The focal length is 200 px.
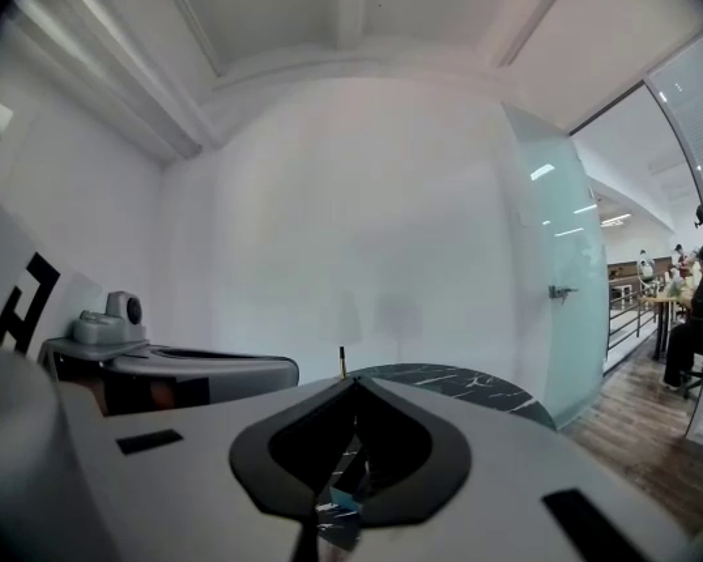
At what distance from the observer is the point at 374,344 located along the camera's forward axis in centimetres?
91.0

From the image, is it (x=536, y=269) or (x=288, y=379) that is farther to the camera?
(x=536, y=269)

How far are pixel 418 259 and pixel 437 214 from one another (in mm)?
262

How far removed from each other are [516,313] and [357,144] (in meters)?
1.30

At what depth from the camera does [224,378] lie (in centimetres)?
8.2

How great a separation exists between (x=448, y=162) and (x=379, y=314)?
0.93 metres

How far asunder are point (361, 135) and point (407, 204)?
0.49 metres

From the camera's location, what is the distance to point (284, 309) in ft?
3.04

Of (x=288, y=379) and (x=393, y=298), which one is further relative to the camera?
(x=393, y=298)

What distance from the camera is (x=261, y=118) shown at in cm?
99.3

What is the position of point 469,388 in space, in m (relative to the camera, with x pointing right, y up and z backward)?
(0.415, -0.384, -0.579)

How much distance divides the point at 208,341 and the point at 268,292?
46.9cm

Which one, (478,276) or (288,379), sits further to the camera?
(478,276)

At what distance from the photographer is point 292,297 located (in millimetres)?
928

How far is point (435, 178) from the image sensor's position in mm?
947

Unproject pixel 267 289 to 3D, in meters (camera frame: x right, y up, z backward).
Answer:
(-0.415, -0.041, -0.933)

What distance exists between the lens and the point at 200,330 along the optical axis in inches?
36.82

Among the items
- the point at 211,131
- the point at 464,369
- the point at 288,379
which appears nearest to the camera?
the point at 288,379

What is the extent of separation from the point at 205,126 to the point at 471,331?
1.88 meters

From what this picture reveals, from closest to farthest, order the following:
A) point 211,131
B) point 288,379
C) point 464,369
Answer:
point 288,379 → point 464,369 → point 211,131

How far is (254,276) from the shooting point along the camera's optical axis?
93.8 centimetres

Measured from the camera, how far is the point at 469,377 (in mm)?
657

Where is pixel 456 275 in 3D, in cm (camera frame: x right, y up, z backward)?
(53.3, 3.0, -92.3)
